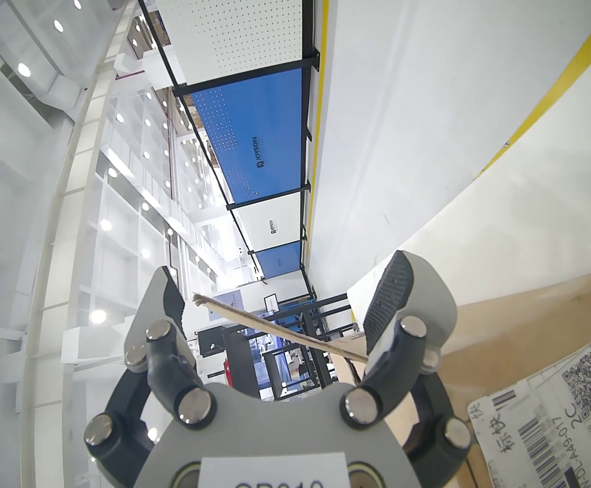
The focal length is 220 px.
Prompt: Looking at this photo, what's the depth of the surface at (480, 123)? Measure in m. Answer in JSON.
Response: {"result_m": 0.71}

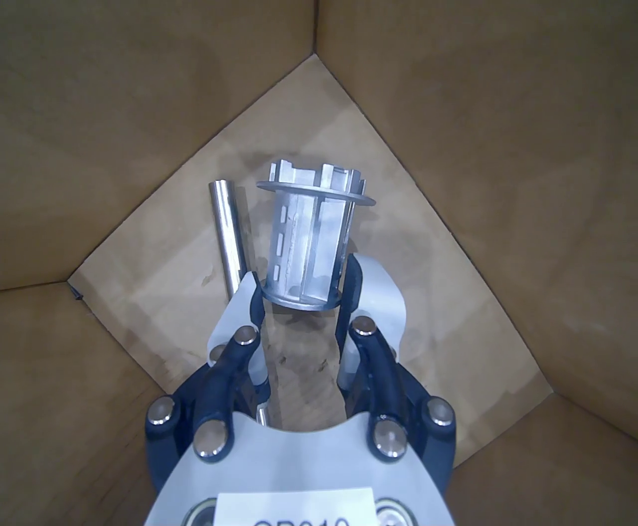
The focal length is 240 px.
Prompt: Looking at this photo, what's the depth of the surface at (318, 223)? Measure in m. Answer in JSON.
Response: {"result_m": 0.10}

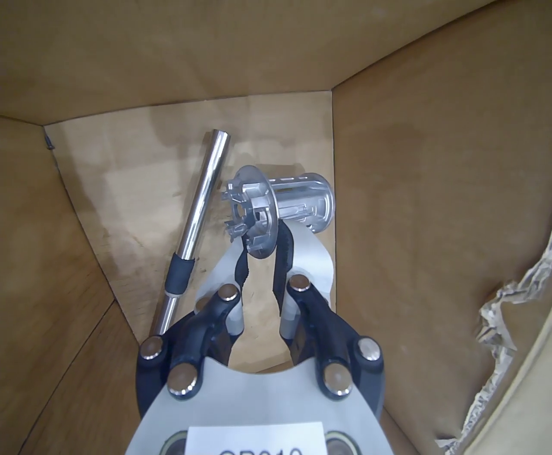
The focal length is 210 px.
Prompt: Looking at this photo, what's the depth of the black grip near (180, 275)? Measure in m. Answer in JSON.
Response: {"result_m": 0.17}

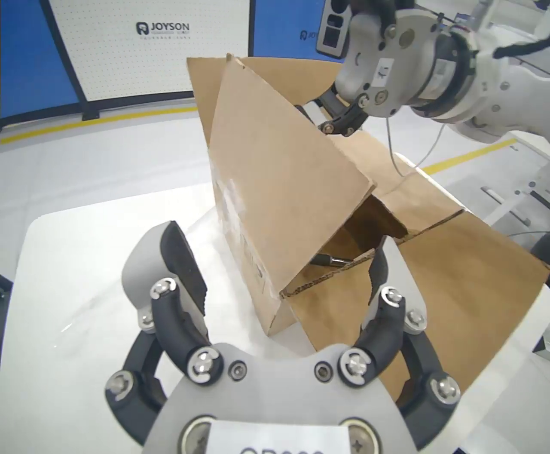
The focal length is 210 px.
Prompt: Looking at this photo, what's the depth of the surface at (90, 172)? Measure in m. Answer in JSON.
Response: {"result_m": 1.25}

